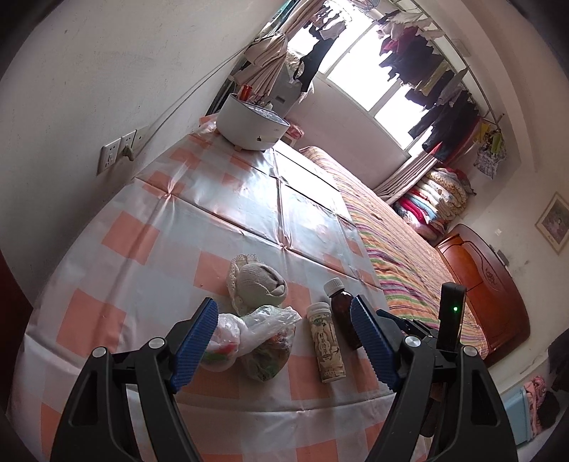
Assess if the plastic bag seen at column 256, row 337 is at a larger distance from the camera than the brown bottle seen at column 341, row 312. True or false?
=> False.
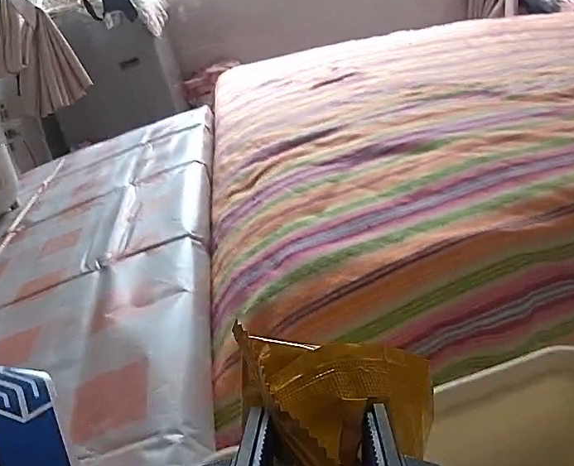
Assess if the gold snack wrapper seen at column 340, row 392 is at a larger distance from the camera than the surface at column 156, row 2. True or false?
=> False.
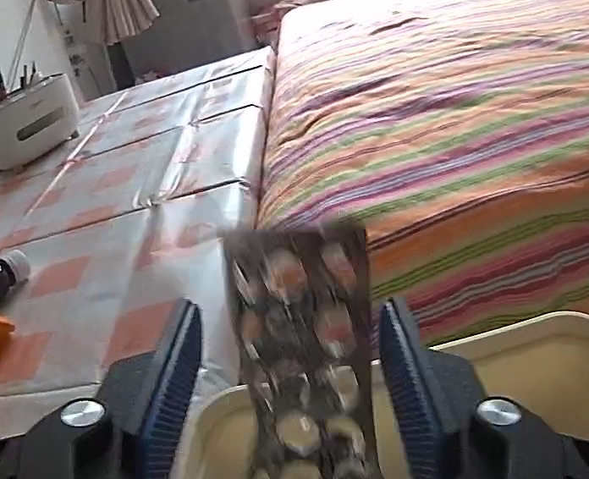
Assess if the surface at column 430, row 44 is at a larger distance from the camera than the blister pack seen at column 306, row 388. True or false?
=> True.
